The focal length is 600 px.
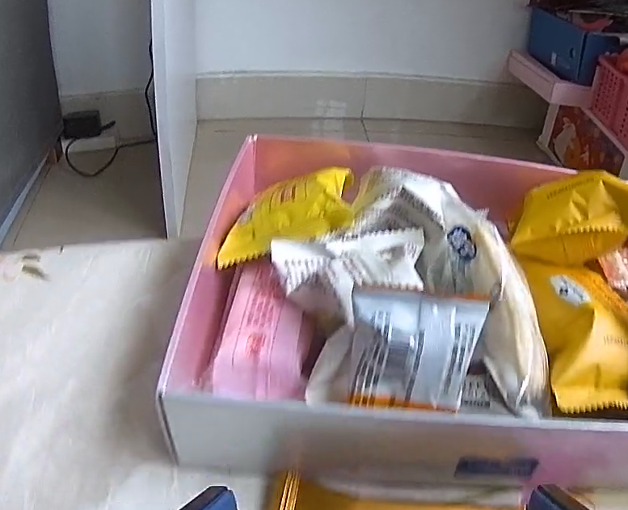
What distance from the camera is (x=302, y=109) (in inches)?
46.29

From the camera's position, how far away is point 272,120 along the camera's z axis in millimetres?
1172

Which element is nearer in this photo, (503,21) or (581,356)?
(581,356)

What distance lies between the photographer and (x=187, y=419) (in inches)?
8.12

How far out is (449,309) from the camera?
21.4 cm

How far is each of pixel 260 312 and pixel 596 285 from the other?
0.510 feet

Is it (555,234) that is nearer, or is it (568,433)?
(568,433)

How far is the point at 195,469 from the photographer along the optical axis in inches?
8.91

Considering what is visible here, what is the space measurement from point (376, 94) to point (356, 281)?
3.254 ft

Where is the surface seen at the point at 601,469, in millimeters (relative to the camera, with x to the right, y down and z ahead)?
(114, 83, 208)

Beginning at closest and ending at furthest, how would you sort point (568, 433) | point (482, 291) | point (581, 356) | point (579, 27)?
point (568, 433) → point (581, 356) → point (482, 291) → point (579, 27)

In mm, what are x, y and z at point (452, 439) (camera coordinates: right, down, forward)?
(48, 64, 200)

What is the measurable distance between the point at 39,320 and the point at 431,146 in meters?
0.952

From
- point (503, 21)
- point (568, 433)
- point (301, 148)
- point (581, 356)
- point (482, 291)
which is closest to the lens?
point (568, 433)

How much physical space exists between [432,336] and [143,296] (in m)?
0.160

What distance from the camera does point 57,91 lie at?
989mm

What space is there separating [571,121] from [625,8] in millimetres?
252

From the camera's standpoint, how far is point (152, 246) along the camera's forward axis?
335 millimetres

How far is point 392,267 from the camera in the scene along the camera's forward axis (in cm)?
24.6

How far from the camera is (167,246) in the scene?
13.24 inches

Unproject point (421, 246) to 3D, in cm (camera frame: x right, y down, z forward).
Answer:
(5.1, -0.4, 28.4)

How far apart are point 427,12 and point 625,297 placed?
940 mm

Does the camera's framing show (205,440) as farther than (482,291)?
No
